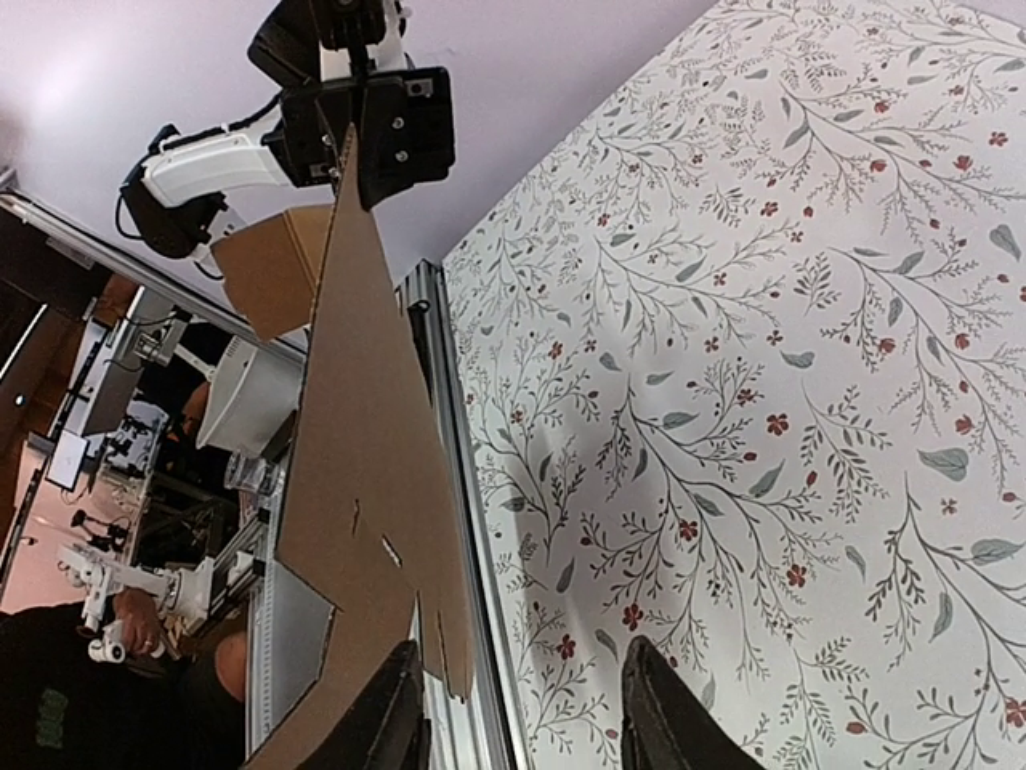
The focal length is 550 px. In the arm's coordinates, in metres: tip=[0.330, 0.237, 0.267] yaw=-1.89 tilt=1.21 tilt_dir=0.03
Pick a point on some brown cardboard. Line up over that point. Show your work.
Brown cardboard: at (268, 263)
Spot straight below the gripper: (835, 667)
Error right in the picture ≈ -0.163 m
Error up in the picture ≈ 0.220 m
Picture right, in the arm's axes = (cos(yaw), sin(yaw)) = (cos(-1.89), sin(-1.89)) = (-0.314, -0.949)
Picture up, in the arm's axes = (-sin(yaw), cos(yaw)) = (0.949, -0.314)
Move = error right × picture right + error up × picture up = -0.163 × (-0.314, -0.949) + 0.220 × (0.949, -0.314) = (0.260, 0.086) m
Target = tip + move = (0.330, 0.237) + (0.260, 0.086) = (0.590, 0.323) m
Distance to move = √(0.260² + 0.086²) = 0.274 m
Lined up to begin with (within 0.02 m)? 0.274 ≥ 0.02, so no
